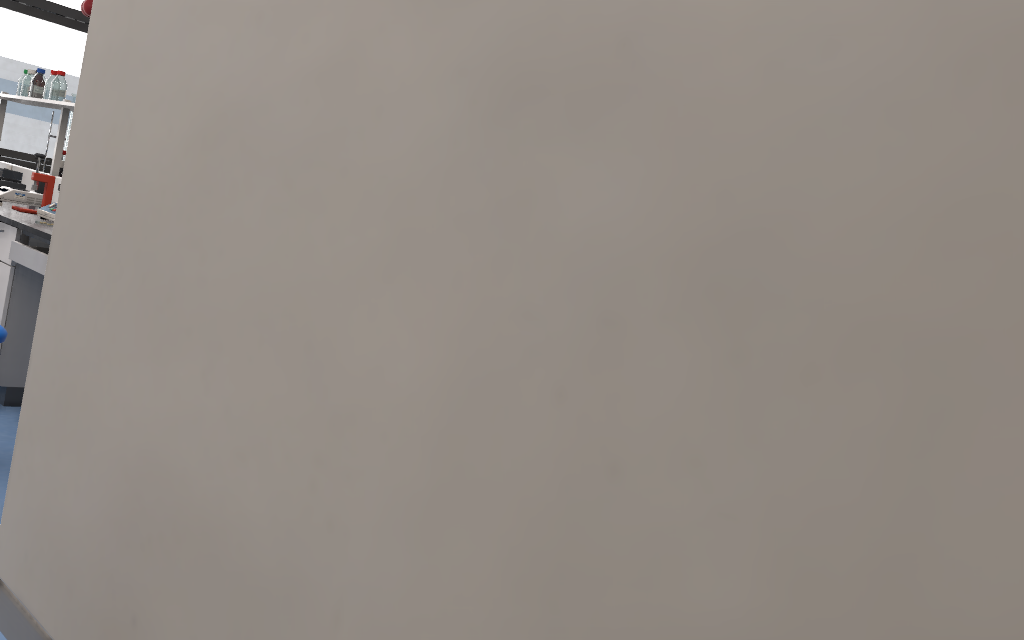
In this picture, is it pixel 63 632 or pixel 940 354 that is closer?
pixel 940 354

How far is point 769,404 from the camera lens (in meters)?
0.267

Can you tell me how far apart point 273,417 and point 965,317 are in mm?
298

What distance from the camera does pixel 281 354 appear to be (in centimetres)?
43.4

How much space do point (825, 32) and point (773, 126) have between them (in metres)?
0.028

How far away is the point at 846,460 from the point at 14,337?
457.6 cm

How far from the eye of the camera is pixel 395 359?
1.243 ft

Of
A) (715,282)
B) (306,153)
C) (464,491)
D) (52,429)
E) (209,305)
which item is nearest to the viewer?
(715,282)

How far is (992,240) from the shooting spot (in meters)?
0.231

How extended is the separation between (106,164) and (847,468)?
485 millimetres

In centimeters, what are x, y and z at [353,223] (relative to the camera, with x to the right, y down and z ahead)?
(-6.7, -4.1, 40.6)

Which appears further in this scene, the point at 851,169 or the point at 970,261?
the point at 851,169

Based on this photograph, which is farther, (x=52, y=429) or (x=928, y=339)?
(x=52, y=429)

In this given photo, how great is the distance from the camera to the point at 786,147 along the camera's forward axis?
0.271 metres

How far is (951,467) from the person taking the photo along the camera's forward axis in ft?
0.763

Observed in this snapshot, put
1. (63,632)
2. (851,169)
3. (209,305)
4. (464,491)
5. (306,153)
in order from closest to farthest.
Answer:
(851,169), (464,491), (306,153), (209,305), (63,632)

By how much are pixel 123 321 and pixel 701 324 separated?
0.379 metres

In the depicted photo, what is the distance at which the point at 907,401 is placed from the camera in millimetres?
241

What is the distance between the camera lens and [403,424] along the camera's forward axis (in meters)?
0.372

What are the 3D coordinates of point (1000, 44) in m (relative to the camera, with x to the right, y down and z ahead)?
(0.118, -0.067, 0.234)

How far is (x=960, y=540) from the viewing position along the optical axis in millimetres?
230

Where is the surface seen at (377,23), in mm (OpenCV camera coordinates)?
(-57, -125, 407)

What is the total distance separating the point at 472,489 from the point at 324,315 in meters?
0.115
